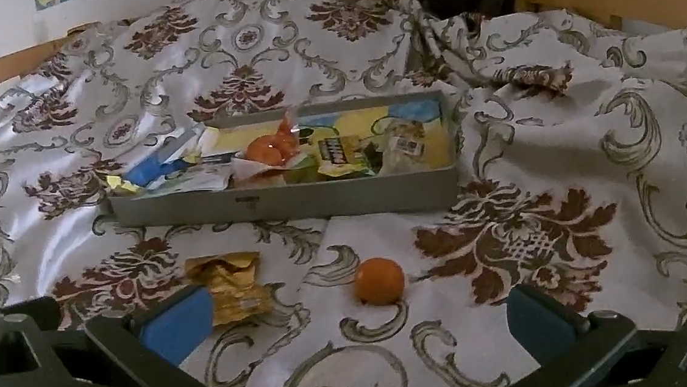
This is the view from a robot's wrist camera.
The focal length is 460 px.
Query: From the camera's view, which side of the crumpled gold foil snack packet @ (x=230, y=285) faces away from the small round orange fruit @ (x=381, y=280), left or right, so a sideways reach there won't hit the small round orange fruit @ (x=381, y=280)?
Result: left
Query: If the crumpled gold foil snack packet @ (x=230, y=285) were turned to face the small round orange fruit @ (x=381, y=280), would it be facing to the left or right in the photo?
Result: right
